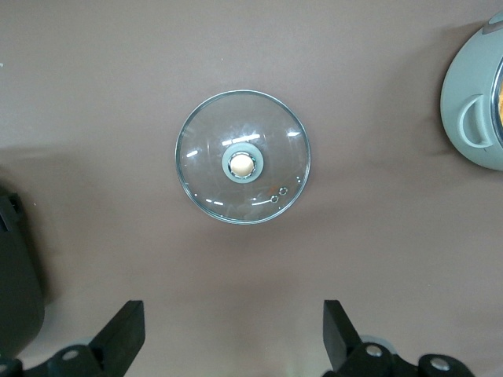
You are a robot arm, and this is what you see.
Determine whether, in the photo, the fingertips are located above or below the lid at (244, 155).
below

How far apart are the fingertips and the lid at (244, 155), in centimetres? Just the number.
36.2

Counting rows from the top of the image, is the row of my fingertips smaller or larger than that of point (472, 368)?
smaller

